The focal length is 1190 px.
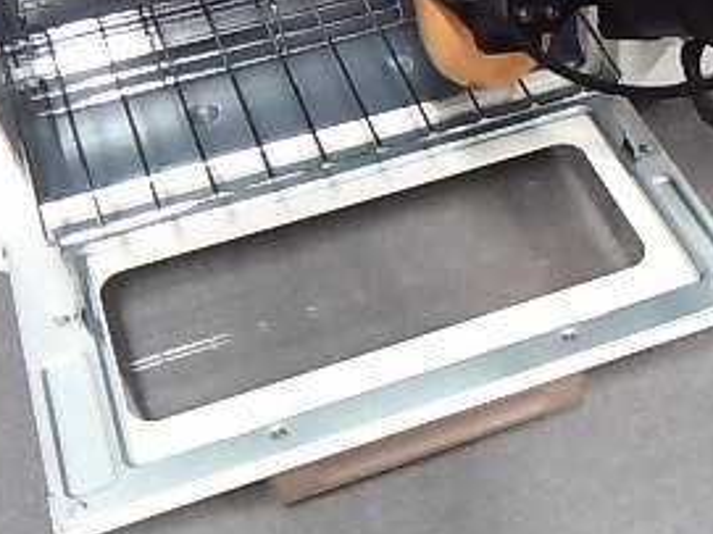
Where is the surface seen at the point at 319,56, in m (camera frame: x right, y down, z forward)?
(-0.016, -0.103, 0.617)

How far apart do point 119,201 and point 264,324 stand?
3.20 inches

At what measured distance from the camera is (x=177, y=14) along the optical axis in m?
0.652

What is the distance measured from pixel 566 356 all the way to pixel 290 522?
13.3 cm

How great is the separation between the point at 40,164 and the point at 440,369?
0.690 feet

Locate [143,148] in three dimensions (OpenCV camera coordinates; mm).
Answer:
(-95, -53, 581)

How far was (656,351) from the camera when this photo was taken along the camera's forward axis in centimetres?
52.2

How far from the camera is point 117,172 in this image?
1.887 ft

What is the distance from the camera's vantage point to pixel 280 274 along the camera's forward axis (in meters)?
0.584

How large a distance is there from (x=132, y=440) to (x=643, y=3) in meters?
0.254

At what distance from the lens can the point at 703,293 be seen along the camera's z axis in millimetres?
485

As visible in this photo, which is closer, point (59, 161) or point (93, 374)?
point (93, 374)

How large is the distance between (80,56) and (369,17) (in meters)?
0.142

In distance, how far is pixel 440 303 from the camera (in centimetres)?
55.9

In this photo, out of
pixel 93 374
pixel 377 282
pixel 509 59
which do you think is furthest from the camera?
pixel 377 282

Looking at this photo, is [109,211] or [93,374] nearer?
[93,374]

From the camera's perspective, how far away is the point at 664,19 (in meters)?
0.444

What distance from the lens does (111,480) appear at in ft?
1.506

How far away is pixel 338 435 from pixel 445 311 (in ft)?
0.383

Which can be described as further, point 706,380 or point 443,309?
point 443,309

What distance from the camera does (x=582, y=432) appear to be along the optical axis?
50.0 cm

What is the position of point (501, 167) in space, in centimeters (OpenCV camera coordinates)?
(7.3, -5.1, 61.4)

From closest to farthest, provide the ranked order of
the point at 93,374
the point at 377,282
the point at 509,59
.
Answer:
the point at 93,374, the point at 509,59, the point at 377,282
